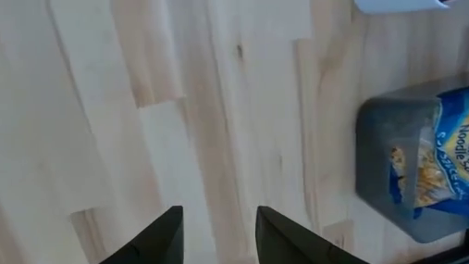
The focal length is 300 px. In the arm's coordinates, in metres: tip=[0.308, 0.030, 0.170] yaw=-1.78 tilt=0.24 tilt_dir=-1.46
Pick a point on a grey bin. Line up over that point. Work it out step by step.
Grey bin: pixel (415, 157)
Spot straight below the gripper: (160, 134)
Offset right in the image ≈ 0.226 m
Offset up in the image ≈ -0.019 m
Image right, in the arm's axes = (cos(yaw), sin(yaw)) = (cos(-1.78), sin(-1.78)) = (-0.208, -0.978)
Image up, in the arm's axes = (-sin(yaw), cos(yaw)) = (0.978, -0.208)
Move = offset right * image right + offset up * image up = 0.226 * (-0.208, -0.978) + (-0.019) * (0.978, -0.208) = (-0.066, -0.217) m
New position = tip + move = (0.308, 0.030) + (-0.066, -0.217) = (0.242, -0.187) m
Length of the move = sqrt((-0.066)^2 + (-0.217)^2) = 0.227 m
Lined up already (within 0.02 m)? 0.227 >= 0.02, so no
